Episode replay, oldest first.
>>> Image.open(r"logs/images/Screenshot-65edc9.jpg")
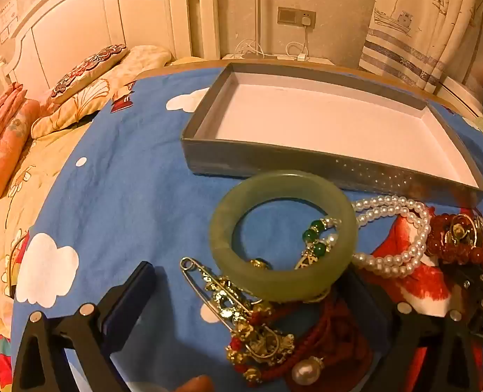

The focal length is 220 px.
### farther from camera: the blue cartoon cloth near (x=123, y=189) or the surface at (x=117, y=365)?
Probably the blue cartoon cloth near (x=123, y=189).

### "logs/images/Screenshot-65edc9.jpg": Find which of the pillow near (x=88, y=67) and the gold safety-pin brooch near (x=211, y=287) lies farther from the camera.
That would be the pillow.

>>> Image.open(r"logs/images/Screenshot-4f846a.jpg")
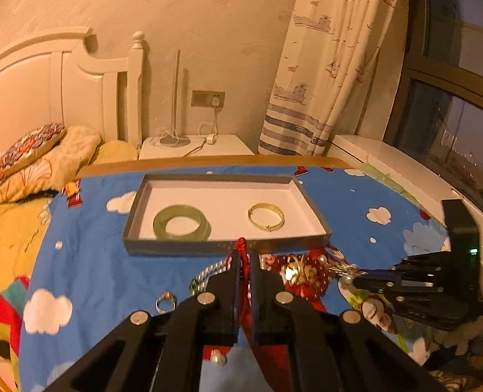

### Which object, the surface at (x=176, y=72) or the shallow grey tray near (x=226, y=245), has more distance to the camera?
The surface at (x=176, y=72) is the more distant one.

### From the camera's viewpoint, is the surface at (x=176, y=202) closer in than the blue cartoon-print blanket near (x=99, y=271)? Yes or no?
No.

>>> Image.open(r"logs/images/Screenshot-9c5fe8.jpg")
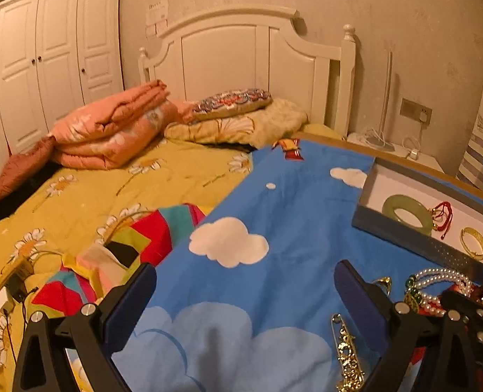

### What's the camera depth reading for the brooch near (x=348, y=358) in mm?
About 109 millimeters from the camera.

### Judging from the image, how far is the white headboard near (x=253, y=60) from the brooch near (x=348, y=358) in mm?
Straight line: 1257 millimeters.

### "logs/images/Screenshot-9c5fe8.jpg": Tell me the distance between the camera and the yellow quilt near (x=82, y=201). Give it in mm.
Maybe 587 millimeters.

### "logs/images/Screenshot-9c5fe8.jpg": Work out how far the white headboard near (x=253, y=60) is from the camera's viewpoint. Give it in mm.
Close to 1023 millimeters.

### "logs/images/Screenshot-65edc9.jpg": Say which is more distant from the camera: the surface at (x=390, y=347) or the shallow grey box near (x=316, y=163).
Probably the shallow grey box near (x=316, y=163).

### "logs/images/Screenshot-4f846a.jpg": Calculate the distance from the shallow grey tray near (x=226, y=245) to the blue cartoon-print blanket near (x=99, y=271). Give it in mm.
Estimated: 169 millimeters.

